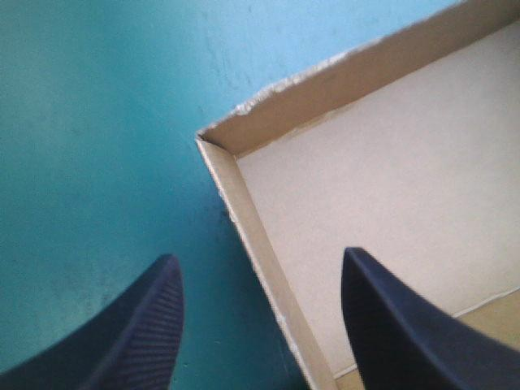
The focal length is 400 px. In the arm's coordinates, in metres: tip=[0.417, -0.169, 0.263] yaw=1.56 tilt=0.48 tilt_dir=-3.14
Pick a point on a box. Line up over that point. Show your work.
Box: pixel (383, 150)
Going straight down, the gripper lands at: (262, 247)
Offset right in the image ≈ 0.095 m
Offset up in the image ≈ 0.068 m
Image right, in the arm's axes = (cos(yaw), sin(yaw)) = (cos(1.56), sin(1.56)) = (0.011, 1.000)
Image up, in the arm's axes = (-sin(yaw), cos(yaw)) = (-1.000, 0.011)
Move = offset right × image right + offset up × image up = 0.095 × (0.011, 1.000) + 0.068 × (-1.000, 0.011) = (-0.067, 0.096) m
Goal = tip + move = (0.417, -0.169) + (-0.067, 0.096) = (0.350, -0.073) m
Length of the move = √((-0.067)² + 0.096²) = 0.117 m
Lined up already (within 0.02 m)? 0.117 ≥ 0.02, so no
